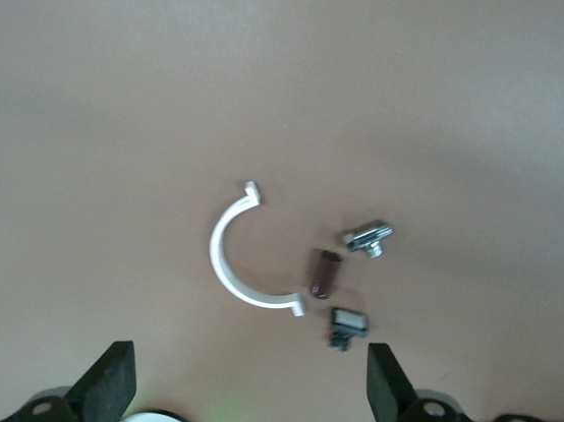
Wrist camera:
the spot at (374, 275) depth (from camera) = 21.5 in
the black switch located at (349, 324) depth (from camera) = 21.3 in
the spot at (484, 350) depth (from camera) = 22.4 in
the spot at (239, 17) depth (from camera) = 17.8 in
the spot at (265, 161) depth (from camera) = 19.9 in
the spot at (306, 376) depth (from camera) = 24.1 in
